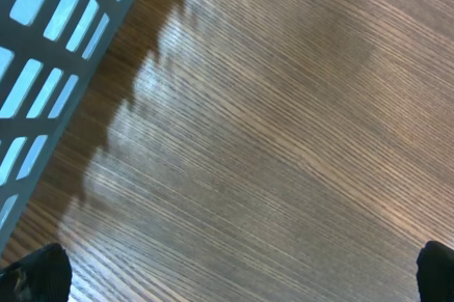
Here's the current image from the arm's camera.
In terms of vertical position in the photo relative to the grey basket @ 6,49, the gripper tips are further down.
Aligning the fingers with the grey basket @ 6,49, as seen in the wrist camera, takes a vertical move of 4.7 cm up.
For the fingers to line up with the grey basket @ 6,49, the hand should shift 9.6 cm to the left.
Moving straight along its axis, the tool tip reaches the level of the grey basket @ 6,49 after 6.6 cm.
